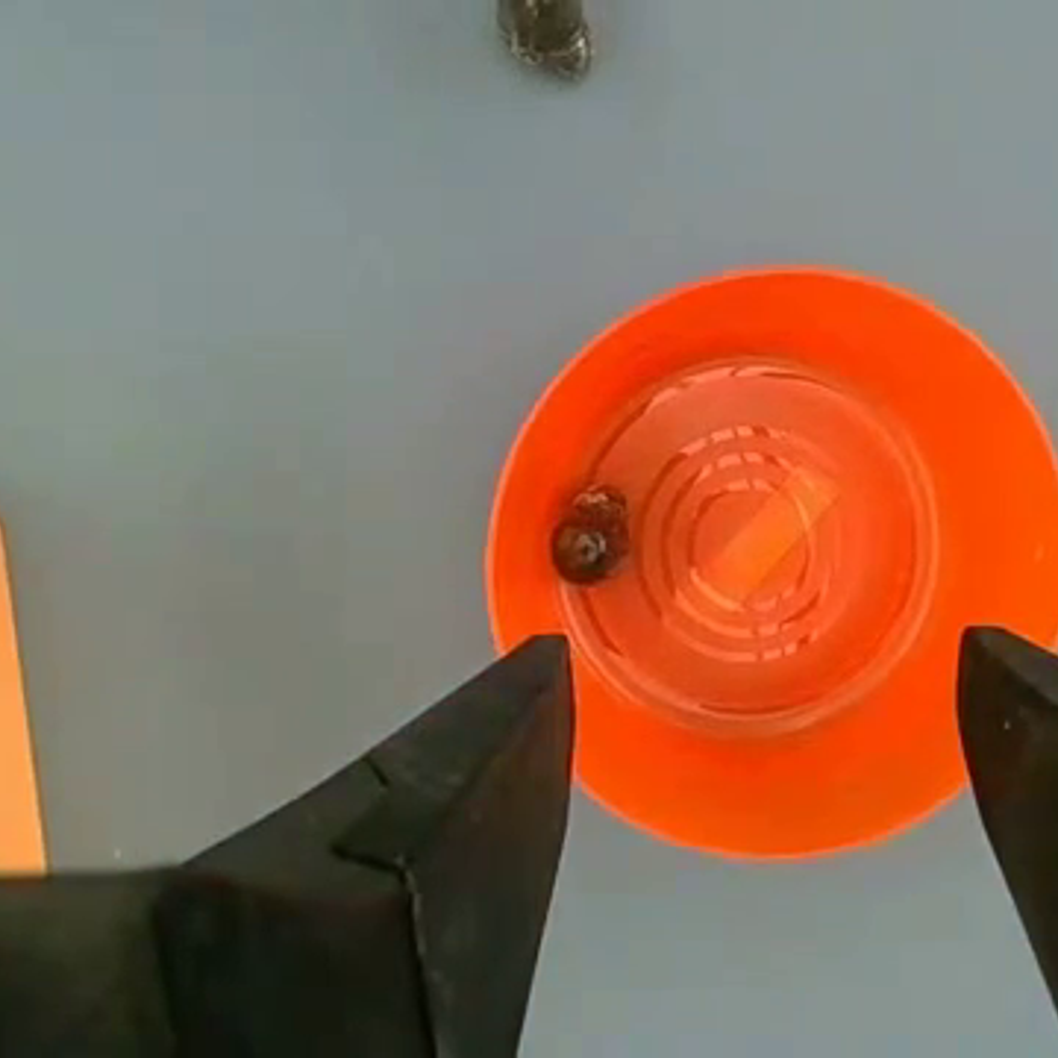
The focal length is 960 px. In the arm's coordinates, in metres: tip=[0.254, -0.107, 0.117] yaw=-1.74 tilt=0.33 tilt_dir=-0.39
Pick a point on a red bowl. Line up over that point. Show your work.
Red bowl: at (783, 559)
Spot straight below the gripper: (679, 587)
Offset right in the image ≈ 0.025 m
Offset up in the image ≈ 0.006 m
Image right, in the arm's axes = (cos(yaw), sin(yaw)) = (cos(-1.74), sin(-1.74)) = (-0.168, -0.986)
Image up, in the arm's axes = (-sin(yaw), cos(yaw)) = (0.986, -0.168)
Move = offset right × image right + offset up × image up = 0.025 × (-0.168, -0.986) + 0.006 × (0.986, -0.168) = (0.002, -0.026) m
Target = tip + move = (0.254, -0.107) + (0.002, -0.026) = (0.256, -0.133) m
Distance to move = √(0.002² + (-0.026)²) = 0.026 m
Lined up before the move (within 0.02 m)? 0.026 ≥ 0.02, so no
